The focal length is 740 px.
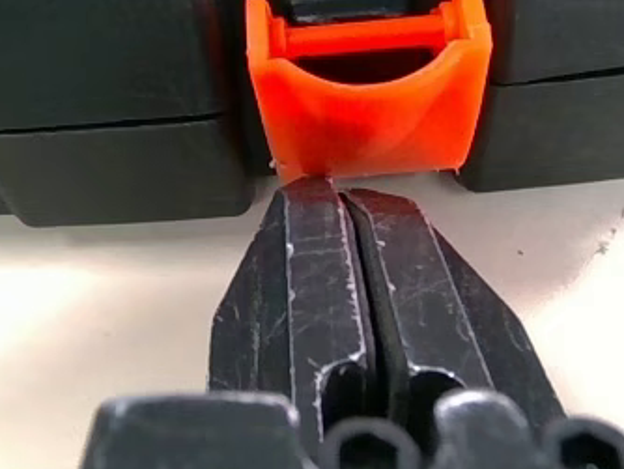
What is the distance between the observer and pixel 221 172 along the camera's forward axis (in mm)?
112

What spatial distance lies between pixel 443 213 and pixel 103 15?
64mm

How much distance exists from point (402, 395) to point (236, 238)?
67 millimetres

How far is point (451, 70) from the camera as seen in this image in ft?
0.279

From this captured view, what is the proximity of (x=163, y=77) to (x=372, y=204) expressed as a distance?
0.032m

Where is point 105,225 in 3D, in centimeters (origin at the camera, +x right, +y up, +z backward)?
(-3.5, 0.2, -12.4)

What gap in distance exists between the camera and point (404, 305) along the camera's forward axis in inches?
2.73

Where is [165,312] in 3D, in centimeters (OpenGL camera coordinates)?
(-2.4, -1.2, -11.9)

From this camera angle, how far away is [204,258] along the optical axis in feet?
0.409

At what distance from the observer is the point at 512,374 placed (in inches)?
2.57

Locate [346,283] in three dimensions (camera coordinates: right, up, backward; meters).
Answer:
(0.003, -0.004, -0.070)

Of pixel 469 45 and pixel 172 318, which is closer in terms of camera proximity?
pixel 469 45

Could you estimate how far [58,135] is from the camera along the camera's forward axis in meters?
0.104

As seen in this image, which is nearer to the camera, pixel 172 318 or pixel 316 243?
pixel 316 243

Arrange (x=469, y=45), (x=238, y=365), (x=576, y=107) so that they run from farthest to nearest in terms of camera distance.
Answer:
(x=576, y=107)
(x=469, y=45)
(x=238, y=365)

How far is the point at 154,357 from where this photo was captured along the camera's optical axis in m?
0.114

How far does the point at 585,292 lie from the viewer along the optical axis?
115 millimetres

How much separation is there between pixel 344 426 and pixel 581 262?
2.84 inches

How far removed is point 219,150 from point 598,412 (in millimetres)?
64

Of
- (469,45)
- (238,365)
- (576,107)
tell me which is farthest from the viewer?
(576,107)

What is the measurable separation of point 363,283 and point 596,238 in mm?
64

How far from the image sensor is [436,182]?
0.128 metres

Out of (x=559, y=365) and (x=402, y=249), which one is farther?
(x=559, y=365)
